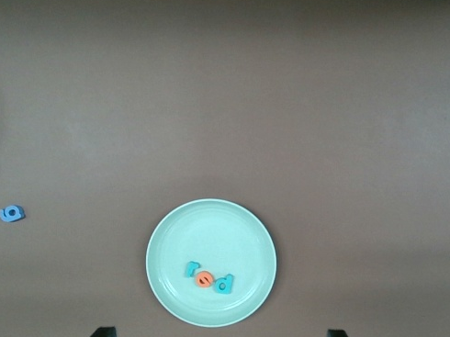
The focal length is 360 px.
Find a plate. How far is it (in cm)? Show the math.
Pixel: (214, 233)
Endpoints: (146, 263), (275, 263)
Span in the image = 275 - 146 = 129 px
True span ≈ 19.8 cm
Depth = focal length * true span / span in the image = 360 * 19.8 / 129 = 55.3 cm
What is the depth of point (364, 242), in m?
0.559
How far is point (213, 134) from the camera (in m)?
0.551
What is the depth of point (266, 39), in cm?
53.8
